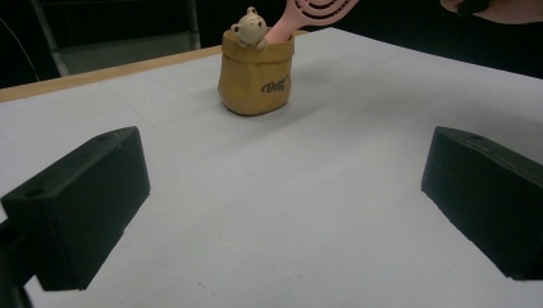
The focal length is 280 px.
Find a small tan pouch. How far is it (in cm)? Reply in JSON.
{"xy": [255, 81], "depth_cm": 28.6}
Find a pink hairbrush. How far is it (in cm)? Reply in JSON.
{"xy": [306, 12], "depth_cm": 28.5}
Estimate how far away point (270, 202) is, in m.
0.209
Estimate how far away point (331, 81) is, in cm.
41.0
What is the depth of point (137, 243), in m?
0.174
